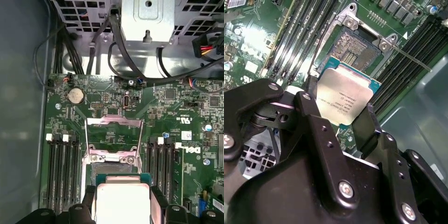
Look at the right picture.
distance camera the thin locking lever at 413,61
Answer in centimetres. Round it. About 22 cm
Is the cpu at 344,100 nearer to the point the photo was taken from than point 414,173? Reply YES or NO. NO
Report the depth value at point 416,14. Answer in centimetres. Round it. About 19 cm
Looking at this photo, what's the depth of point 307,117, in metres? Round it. About 0.09 m
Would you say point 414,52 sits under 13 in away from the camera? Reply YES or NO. YES
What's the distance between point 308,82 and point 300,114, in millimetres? About 44 mm
